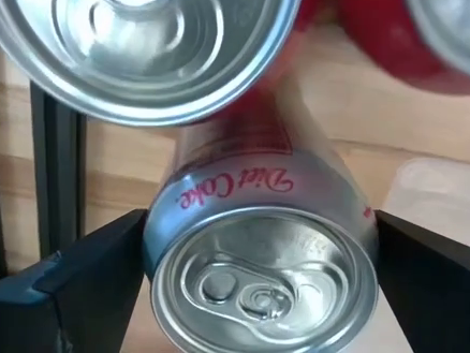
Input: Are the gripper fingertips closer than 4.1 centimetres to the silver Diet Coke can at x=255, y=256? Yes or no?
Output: yes
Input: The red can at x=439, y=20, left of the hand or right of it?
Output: right
